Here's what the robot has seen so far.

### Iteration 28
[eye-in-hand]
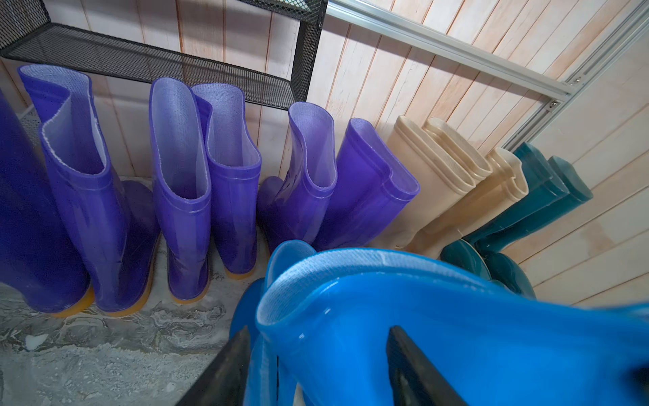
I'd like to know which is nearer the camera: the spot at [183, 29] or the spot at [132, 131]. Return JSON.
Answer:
{"estimate": "spot at [183, 29]"}
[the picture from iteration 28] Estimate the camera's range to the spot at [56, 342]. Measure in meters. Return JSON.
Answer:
{"estimate_m": 0.291}
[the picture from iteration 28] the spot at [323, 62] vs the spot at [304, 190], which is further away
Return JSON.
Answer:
{"estimate": "spot at [323, 62]"}

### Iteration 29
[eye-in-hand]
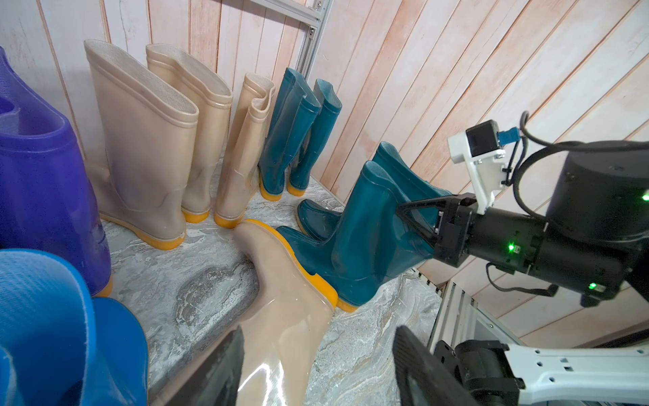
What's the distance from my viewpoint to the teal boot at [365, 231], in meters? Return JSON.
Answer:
{"estimate_m": 0.370}
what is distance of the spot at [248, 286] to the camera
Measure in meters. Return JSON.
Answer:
{"estimate_m": 0.422}
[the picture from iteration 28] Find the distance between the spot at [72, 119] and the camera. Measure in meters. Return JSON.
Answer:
{"estimate_m": 0.200}
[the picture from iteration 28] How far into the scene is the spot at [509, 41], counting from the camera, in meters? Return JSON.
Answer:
{"estimate_m": 0.489}
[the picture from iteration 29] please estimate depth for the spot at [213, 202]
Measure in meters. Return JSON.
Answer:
{"estimate_m": 0.509}
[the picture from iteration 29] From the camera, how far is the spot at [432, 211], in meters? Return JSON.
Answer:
{"estimate_m": 0.314}
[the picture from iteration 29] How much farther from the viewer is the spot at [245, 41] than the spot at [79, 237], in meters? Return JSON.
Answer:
{"estimate_m": 0.313}
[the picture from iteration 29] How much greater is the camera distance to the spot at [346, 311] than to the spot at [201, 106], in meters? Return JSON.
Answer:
{"estimate_m": 0.153}
